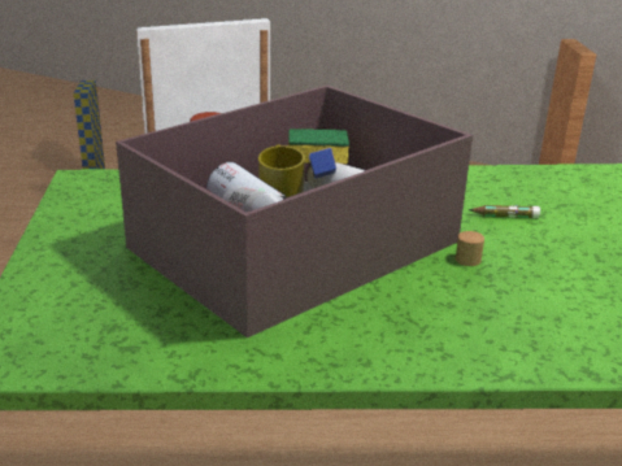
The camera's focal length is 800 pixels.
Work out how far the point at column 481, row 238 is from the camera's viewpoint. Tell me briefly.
Around 1160 mm.
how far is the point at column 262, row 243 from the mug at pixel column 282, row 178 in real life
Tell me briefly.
Just about 258 mm.
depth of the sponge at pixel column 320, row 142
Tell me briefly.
Maybe 1241 mm.
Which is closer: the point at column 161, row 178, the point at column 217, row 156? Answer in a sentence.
The point at column 161, row 178 is the nearer one.
